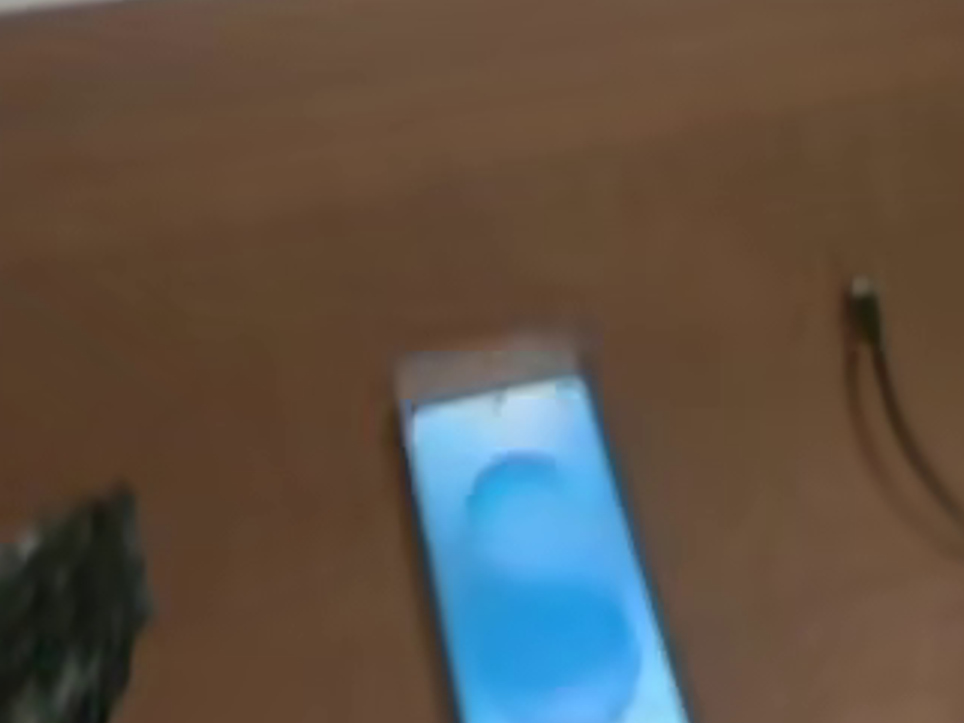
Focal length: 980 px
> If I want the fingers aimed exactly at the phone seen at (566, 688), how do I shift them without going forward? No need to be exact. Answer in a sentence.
Aiming the tool tip at the phone without moving forward requires 0.01m left and 0.22m down.
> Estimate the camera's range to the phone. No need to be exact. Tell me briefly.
From the lens, the phone is about 0.33m away.
